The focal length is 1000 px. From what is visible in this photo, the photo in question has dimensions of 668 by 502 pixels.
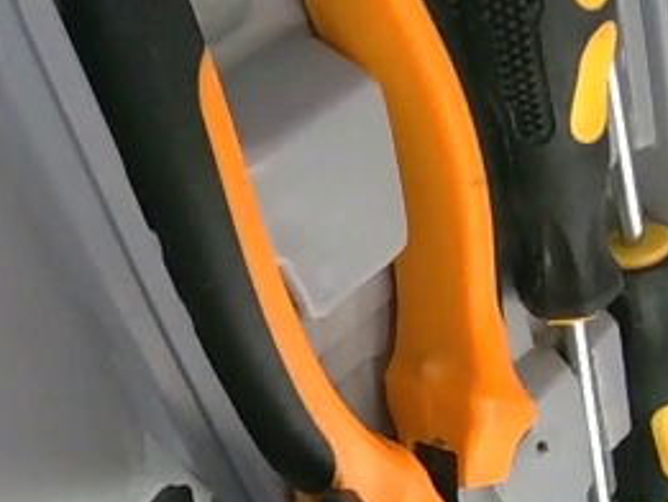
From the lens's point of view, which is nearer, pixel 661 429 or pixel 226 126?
pixel 226 126

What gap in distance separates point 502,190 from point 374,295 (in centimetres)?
2.6

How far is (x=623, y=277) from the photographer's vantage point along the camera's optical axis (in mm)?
194

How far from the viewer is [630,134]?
0.192 m

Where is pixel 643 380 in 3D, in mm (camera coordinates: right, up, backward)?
(63, -27, -204)

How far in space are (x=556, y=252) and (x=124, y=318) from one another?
82mm

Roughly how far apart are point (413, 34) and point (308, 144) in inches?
0.84

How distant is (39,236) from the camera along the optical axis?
0.132m

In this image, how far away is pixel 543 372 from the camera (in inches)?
7.33

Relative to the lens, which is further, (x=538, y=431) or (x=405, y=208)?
(x=538, y=431)

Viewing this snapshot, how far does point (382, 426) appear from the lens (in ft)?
0.566

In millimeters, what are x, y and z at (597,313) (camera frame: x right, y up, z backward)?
(50, -13, -195)

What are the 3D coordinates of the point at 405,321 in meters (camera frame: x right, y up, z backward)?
(0.012, -0.012, -0.164)

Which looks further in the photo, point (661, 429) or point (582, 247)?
point (661, 429)

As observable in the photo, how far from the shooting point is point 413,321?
6.43 inches

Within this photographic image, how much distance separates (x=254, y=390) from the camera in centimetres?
13.1

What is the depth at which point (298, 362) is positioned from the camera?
0.135 metres

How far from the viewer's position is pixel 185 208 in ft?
0.392

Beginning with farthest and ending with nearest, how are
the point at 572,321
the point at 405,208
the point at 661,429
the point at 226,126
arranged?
the point at 661,429, the point at 572,321, the point at 405,208, the point at 226,126

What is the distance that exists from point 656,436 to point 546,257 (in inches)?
2.42

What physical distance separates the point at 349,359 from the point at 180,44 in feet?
0.218

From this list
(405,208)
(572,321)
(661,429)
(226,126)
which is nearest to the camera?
(226,126)
